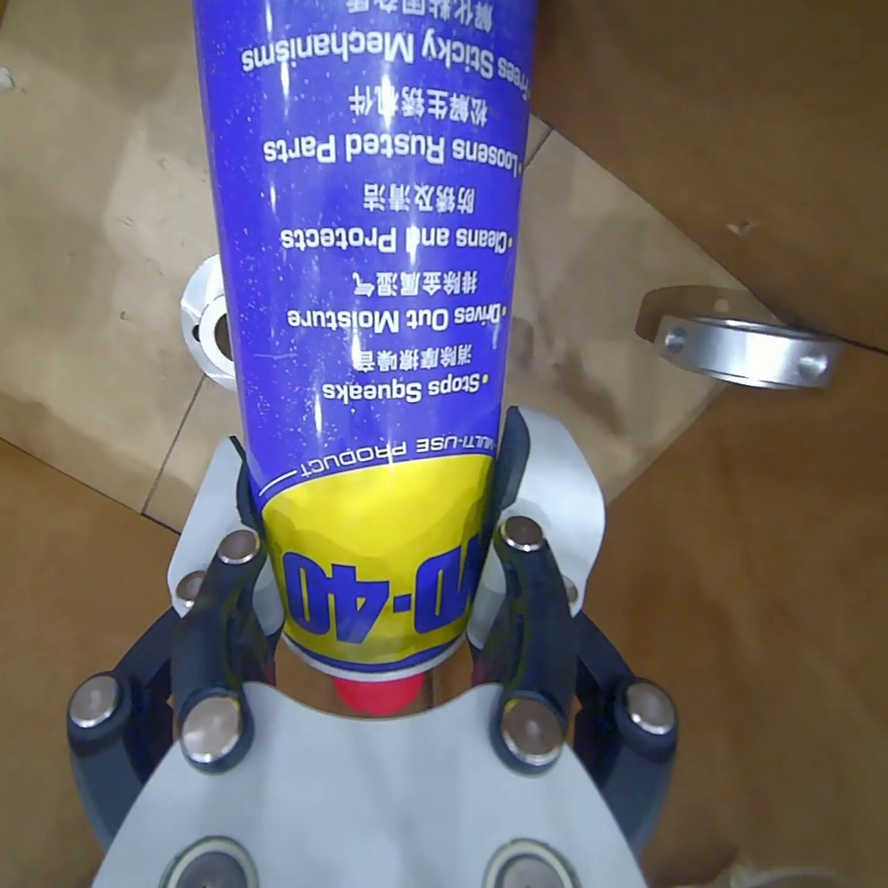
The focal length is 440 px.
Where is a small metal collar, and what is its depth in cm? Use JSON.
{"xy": [210, 322], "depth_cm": 15.4}
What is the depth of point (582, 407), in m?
0.17
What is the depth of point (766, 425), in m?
0.15
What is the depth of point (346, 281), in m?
0.07
